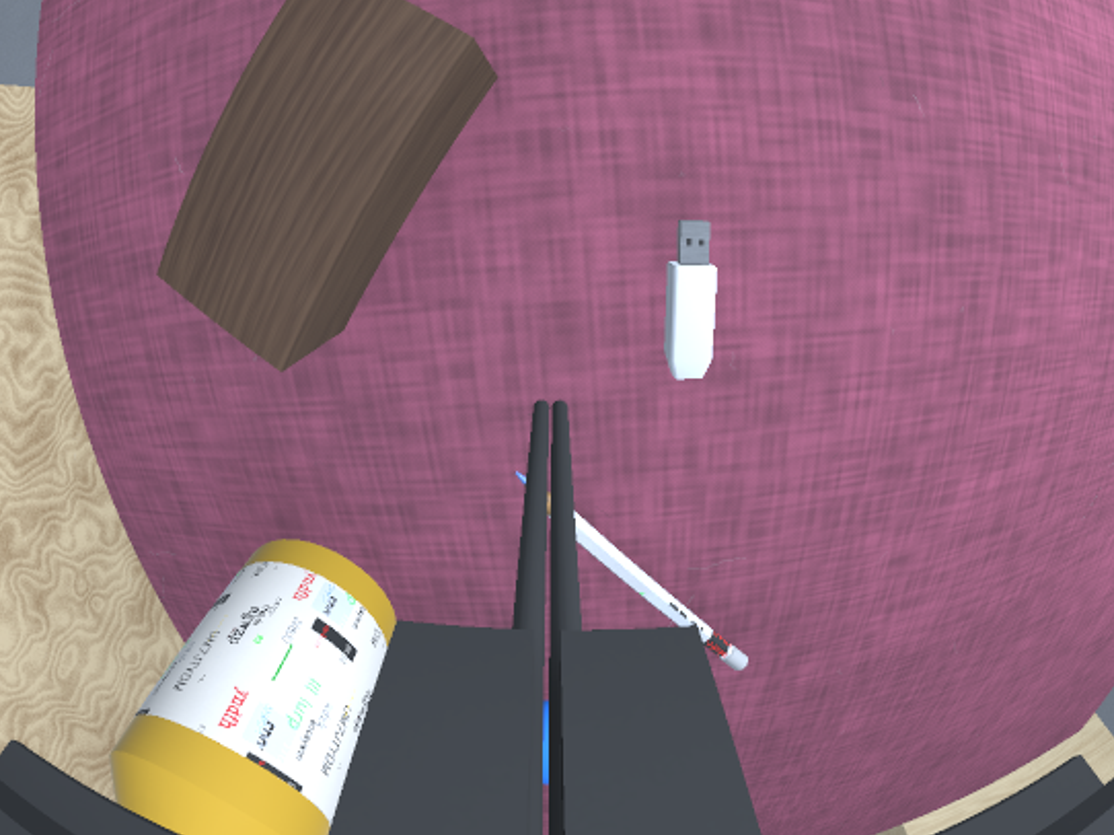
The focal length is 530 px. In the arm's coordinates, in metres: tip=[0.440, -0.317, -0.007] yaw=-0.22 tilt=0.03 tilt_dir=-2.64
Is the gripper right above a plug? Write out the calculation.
Plug: at (689, 303)
Where the gripper would land: (553, 375)
Error right in the image ≈ 0.036 m
Error up in the image ≈ 0.026 m
Image right, in the arm's axes = (cos(yaw), sin(yaw)) = (cos(-0.22), sin(-0.22)) = (0.976, -0.218)
Image up, in the arm's axes = (-sin(yaw), cos(yaw)) = (0.218, 0.976)
Move = error right × image right + error up × image up = 0.036 × (0.976, -0.218) + 0.026 × (0.218, 0.976) = (0.041, 0.018) m
New position = tip + move = (0.440, -0.317) + (0.041, 0.018) = (0.481, -0.299) m
Length of the move = √(0.041² + 0.018²) = 0.045 m
Lined up (within 0.02 m)? 0.045 ≥ 0.02, so no
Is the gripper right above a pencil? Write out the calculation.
Pencil: at (650, 589)
Where the gripper would land: (553, 375)
Error right in the image ≈ 0.036 m
Error up in the image ≈ -0.077 m
Image right, in the arm's axes = (cos(yaw), sin(yaw)) = (cos(-0.22), sin(-0.22)) = (0.976, -0.218)
Image up, in the arm's axes = (-sin(yaw), cos(yaw)) = (0.218, 0.976)
Move = error right × image right + error up × image up = 0.036 × (0.976, -0.218) + (-0.077) × (0.218, 0.976) = (0.018, -0.083) m
New position = tip + move = (0.440, -0.317) + (0.018, -0.083) = (0.458, -0.400) m
Length of the move = √(0.018² + (-0.083)²) = 0.085 m
Lined up (within 0.02 m)? 0.085 ≥ 0.02, so no
